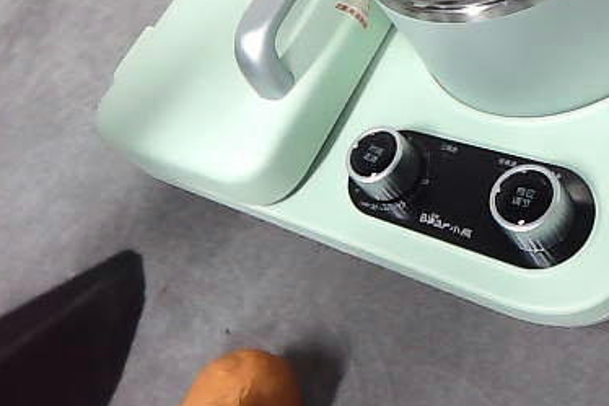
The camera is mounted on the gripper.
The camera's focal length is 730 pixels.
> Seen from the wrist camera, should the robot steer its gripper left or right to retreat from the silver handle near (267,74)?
right
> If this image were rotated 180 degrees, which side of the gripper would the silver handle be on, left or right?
right
